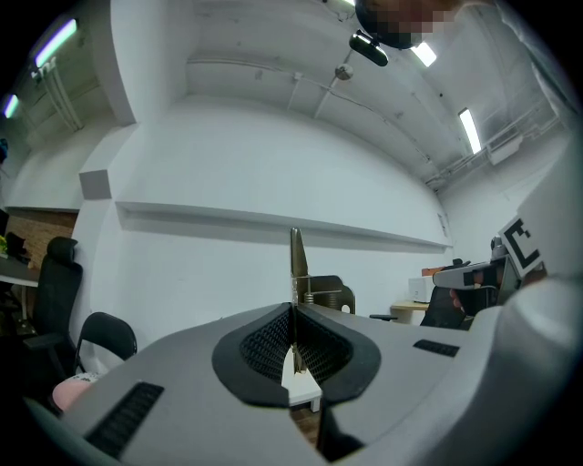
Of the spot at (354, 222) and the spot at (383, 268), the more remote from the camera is the spot at (383, 268).
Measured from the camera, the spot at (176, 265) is 71.3 centimeters away.
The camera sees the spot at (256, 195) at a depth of 86.5 centimeters.
